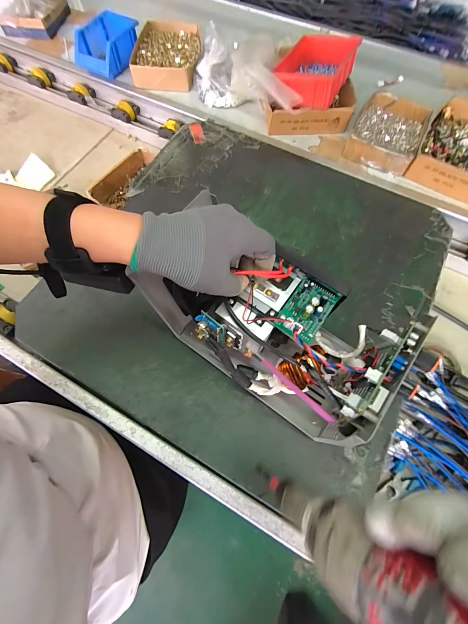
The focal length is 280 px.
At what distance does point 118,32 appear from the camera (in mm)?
658

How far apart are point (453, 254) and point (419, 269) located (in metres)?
0.145

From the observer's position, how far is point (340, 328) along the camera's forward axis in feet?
1.469

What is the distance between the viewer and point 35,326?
0.427 meters

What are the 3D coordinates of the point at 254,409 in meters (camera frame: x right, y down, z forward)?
(0.027, 0.139, 0.398)

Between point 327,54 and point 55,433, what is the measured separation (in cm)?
91.3

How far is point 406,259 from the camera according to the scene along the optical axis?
19.91 inches

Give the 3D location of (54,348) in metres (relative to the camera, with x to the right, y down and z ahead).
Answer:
(-0.282, 0.057, 0.419)

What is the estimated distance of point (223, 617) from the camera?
0.903 metres

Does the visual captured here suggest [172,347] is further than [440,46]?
No

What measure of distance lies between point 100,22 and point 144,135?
0.288m

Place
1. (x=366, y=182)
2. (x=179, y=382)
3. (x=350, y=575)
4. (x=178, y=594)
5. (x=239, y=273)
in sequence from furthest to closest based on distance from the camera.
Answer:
(x=178, y=594) → (x=366, y=182) → (x=179, y=382) → (x=239, y=273) → (x=350, y=575)

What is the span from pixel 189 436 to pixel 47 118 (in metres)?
0.925

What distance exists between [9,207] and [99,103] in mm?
734

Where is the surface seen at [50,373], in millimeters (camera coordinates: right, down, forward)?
(-278, 93, 407)

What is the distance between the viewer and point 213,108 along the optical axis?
2.166 ft

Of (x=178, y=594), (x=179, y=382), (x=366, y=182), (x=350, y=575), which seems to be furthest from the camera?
(x=178, y=594)

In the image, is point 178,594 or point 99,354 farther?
point 178,594

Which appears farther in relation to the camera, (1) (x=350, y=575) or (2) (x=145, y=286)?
(2) (x=145, y=286)

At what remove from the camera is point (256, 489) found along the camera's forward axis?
1.191 feet

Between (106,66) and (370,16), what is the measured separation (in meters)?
0.894

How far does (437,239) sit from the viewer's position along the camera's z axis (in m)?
0.527

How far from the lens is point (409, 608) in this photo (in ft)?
0.339
